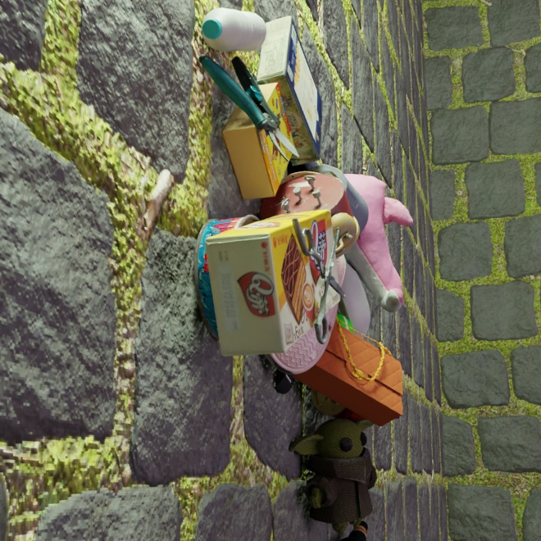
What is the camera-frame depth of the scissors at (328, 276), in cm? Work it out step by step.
Edge pixels: (295, 217), (323, 318)
Physical span across the line of sight: about 10.6 cm
Apparent span = sqrt((323 - 295)^2 + (318 - 217)^2) = 105 px
Focal length: about 750 px
Depth = focal length * physical span / apparent span = 750 * 10.6 / 105 = 75.7 cm
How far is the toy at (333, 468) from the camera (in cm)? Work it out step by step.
Edge pixels: (337, 417), (338, 532)
Physical span across the line of sight: about 16.1 cm
Apparent span = sqrt((338 - 337)^2 + (532 - 417)^2) = 115 px
Depth = focal length * physical span / apparent span = 750 * 16.1 / 115 = 105.0 cm
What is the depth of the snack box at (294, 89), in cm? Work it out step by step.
Edge pixels: (267, 21), (315, 160)
Physical span across the line of sight: about 19.9 cm
Apparent span = sqrt((315 - 267)^2 + (160 - 21)^2) = 147 px
Depth = focal length * physical span / apparent span = 750 * 19.9 / 147 = 101.5 cm
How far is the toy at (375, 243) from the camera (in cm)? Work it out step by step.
Edge pixels: (381, 180), (383, 308)
Physical span across the line of sight: about 20.7 cm
Apparent span = sqrt((383 - 381)^2 + (308 - 180)^2) = 128 px
Depth = focal length * physical span / apparent span = 750 * 20.7 / 128 = 121.3 cm
